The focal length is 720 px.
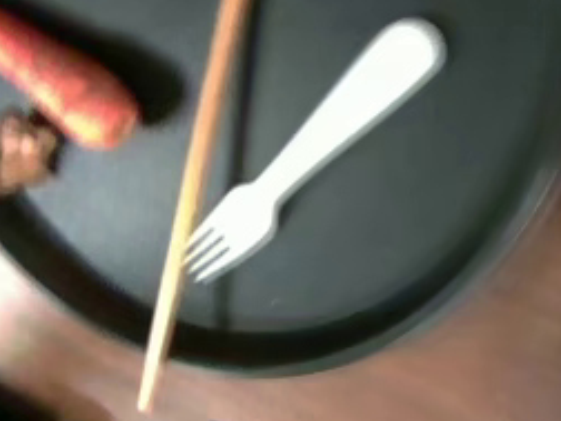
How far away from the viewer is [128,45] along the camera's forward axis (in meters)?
0.35

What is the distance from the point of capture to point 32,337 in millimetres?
458

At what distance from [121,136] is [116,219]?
5.9cm

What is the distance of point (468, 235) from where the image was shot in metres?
0.29

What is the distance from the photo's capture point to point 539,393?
0.981 ft

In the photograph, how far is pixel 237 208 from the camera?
0.34m

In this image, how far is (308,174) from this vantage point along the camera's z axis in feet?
1.05

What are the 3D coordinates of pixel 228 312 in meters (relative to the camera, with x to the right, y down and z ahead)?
(-0.025, 0.051, 0.368)

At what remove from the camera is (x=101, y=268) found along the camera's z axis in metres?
0.40

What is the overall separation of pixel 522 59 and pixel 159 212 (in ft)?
0.64

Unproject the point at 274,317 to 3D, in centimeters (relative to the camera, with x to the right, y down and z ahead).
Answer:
(-0.1, 5.2, 35.4)

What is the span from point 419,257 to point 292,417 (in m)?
0.12

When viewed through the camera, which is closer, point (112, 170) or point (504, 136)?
point (504, 136)

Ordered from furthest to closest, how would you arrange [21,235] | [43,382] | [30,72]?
[43,382]
[21,235]
[30,72]

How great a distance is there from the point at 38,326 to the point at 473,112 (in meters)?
0.30

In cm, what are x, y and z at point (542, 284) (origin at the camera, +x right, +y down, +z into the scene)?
(10.7, 3.0, 28.4)

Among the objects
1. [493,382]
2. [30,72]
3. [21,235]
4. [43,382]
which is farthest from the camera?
[43,382]

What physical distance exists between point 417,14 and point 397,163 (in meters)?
0.06

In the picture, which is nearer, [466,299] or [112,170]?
[466,299]

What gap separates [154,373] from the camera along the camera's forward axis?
0.39m

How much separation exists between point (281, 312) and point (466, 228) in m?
0.10

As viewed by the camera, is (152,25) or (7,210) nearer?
(152,25)

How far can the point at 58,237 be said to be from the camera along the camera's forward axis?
16.25 inches
